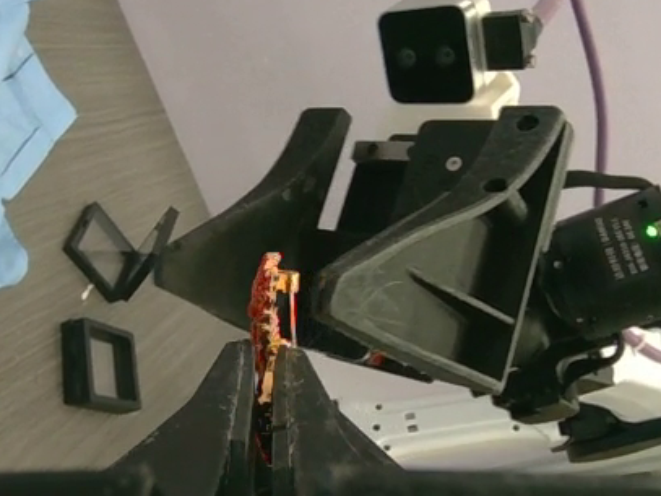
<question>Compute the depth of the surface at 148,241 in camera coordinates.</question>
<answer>69.0 cm</answer>
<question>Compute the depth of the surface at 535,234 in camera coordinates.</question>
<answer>24.3 cm</answer>
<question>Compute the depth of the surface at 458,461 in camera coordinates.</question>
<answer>59.7 cm</answer>
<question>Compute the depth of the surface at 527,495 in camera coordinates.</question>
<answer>3.4 cm</answer>
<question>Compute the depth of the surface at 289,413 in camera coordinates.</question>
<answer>9.8 cm</answer>
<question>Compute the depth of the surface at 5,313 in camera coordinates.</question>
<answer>49.8 cm</answer>
